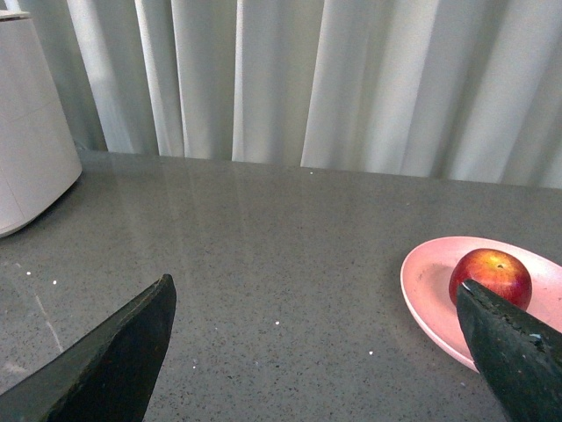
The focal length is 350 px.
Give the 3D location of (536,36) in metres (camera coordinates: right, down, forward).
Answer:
(0.406, -0.285, 0.552)

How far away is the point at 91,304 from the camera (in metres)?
0.42

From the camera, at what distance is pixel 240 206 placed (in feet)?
2.04

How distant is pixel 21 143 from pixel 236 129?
1.210 feet

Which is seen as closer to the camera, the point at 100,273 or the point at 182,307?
the point at 182,307

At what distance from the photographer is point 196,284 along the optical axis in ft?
1.47

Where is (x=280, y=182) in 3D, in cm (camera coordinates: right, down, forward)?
(0.0, -6.8, 70.7)

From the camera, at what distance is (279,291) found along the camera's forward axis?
0.44 metres

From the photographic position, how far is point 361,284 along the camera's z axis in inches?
17.71

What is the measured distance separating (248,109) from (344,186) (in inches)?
9.53

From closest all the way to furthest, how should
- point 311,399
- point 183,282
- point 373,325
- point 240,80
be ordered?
point 311,399 < point 373,325 < point 183,282 < point 240,80

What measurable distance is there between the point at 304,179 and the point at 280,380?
1.466 feet

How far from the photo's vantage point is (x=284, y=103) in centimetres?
69.7

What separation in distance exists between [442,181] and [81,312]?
66.6 cm

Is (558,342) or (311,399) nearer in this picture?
(558,342)

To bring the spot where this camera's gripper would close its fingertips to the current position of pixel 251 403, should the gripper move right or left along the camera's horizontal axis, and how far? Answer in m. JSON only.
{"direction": "left", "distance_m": 0.035}

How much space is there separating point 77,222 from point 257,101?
388 millimetres

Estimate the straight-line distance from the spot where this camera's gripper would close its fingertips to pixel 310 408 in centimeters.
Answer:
26.1

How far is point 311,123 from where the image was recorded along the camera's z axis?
0.69 metres

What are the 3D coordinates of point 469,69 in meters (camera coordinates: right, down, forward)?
(0.337, -0.261, 0.620)

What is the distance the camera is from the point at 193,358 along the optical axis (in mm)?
357

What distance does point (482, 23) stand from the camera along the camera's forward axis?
576mm

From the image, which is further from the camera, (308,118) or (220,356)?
(308,118)

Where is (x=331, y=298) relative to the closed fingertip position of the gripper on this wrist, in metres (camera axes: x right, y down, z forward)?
(0.054, 0.079, 0.327)

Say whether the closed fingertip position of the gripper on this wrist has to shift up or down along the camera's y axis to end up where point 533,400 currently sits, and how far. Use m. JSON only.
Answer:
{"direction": "down", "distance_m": 0.018}

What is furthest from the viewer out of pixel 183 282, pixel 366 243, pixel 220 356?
pixel 366 243

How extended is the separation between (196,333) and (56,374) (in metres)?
0.34
